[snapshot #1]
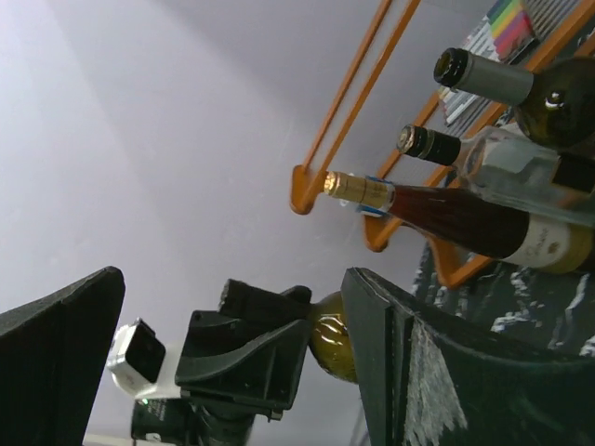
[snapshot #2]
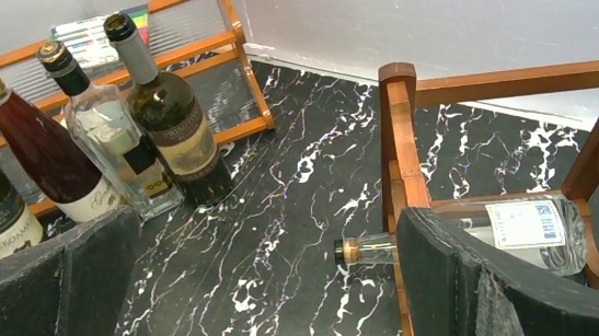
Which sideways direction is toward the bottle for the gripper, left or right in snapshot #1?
right
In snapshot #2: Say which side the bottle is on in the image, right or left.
left
